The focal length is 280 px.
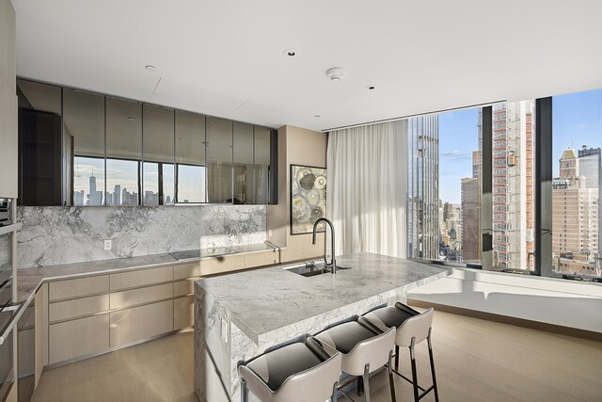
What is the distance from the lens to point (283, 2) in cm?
159

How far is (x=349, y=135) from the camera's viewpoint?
174 inches

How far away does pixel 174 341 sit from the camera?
2.99 m

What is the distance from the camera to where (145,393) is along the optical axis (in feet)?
7.10

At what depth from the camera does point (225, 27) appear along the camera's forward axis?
1.82 metres

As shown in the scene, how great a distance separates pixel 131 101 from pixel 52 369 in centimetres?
268

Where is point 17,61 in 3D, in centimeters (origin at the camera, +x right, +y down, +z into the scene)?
(-226, -111, 220)

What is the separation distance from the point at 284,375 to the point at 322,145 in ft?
12.2

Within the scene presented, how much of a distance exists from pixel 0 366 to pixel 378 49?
9.66 feet

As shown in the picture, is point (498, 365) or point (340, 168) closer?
point (498, 365)

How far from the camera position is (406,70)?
239 centimetres

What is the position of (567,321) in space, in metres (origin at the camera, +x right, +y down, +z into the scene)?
(2.95, 1.33, 3.05)

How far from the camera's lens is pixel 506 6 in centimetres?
159

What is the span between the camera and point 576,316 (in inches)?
119

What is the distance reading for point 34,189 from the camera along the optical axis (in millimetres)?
2430

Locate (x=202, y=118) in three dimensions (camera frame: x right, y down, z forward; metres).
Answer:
(-1.25, -1.06, 3.52)

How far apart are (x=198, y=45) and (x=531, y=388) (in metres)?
3.74

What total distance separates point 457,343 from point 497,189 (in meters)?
1.94

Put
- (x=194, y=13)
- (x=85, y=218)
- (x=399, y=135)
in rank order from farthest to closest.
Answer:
(x=399, y=135), (x=85, y=218), (x=194, y=13)

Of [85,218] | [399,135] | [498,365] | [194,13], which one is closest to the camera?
[194,13]

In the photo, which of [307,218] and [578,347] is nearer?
[578,347]

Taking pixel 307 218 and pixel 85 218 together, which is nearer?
pixel 85 218

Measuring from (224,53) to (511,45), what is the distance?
6.96 ft
